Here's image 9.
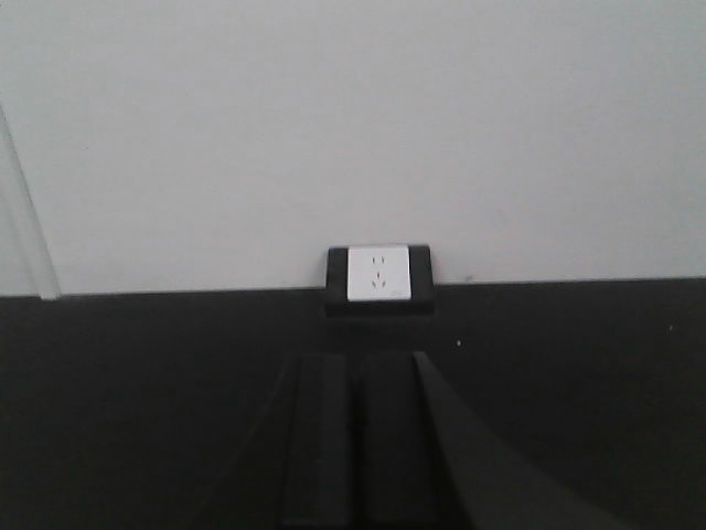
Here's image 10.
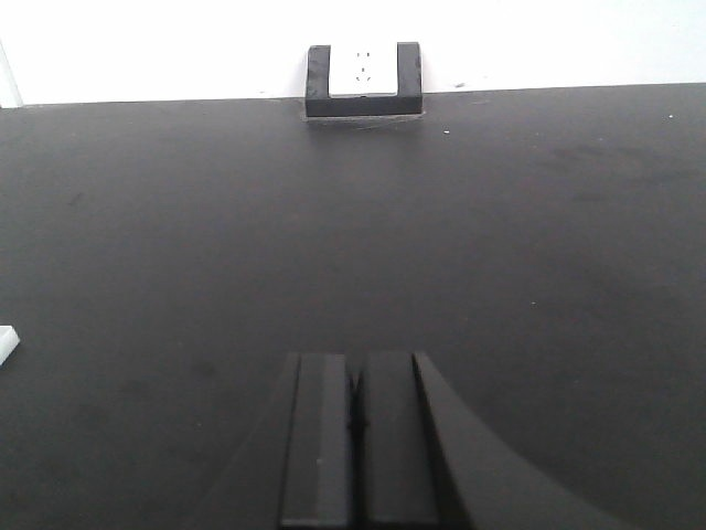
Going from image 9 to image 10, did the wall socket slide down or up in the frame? up
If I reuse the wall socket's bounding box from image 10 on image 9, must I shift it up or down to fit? down
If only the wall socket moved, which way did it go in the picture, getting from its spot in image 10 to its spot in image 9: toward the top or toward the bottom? toward the bottom
